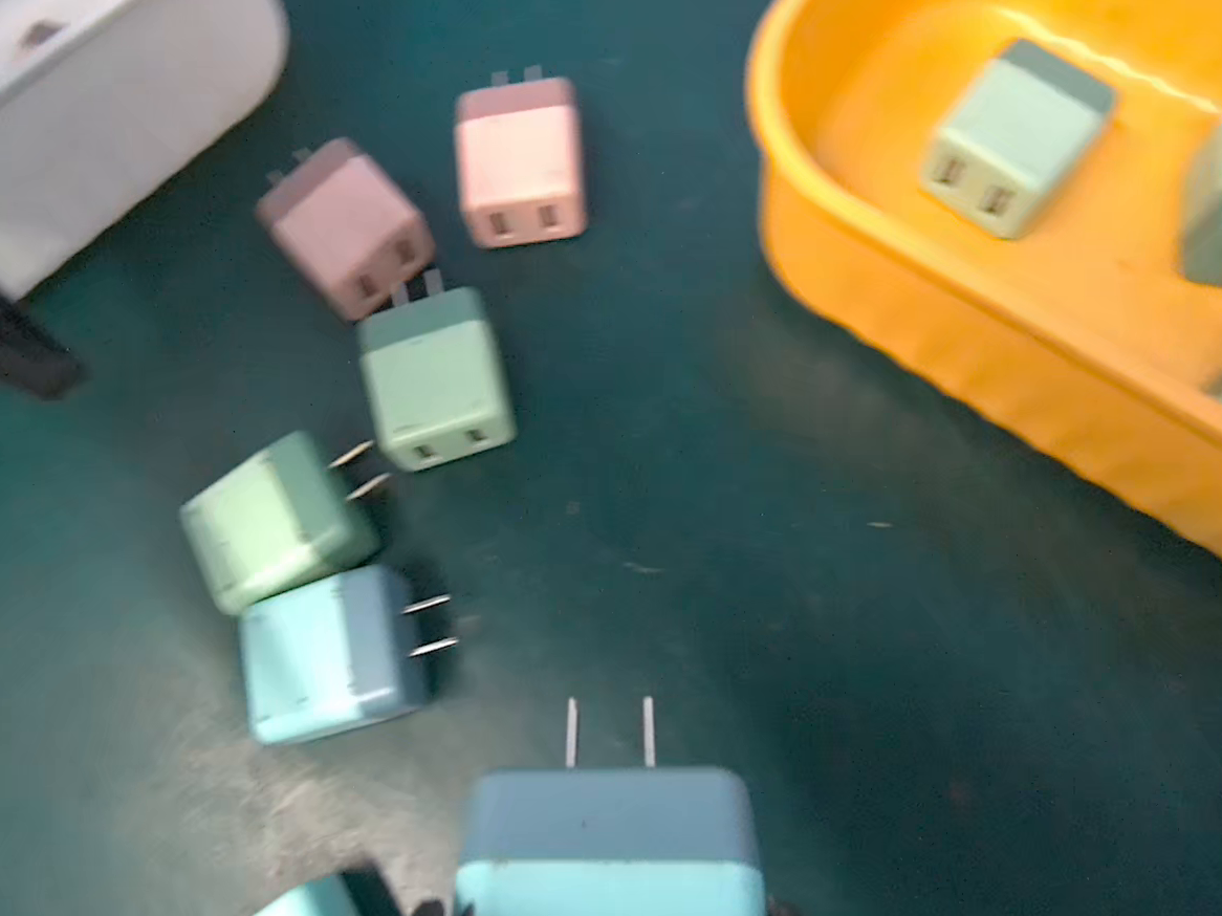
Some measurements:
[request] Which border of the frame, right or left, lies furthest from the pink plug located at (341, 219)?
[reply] right
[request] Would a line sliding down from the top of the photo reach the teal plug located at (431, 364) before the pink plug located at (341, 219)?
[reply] no
